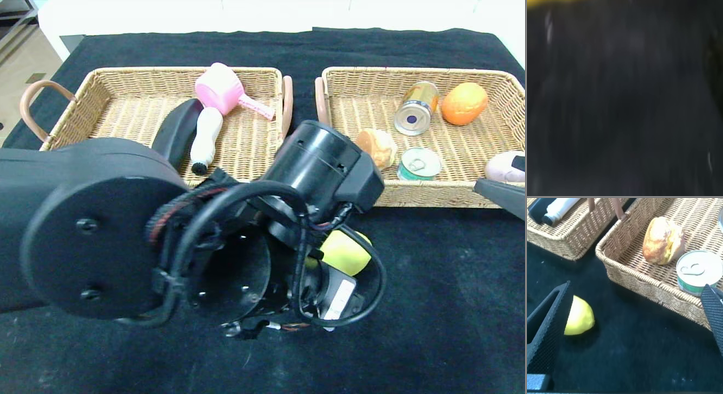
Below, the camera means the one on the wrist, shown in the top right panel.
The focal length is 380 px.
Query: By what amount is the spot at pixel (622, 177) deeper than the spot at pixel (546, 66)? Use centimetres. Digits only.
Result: 3.7
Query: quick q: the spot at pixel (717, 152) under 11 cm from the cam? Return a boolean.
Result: False
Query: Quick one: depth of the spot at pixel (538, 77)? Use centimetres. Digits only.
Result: 17.2
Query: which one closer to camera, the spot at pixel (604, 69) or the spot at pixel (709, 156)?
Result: spot at pixel (604, 69)
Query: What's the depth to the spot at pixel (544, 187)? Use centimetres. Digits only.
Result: 19.3
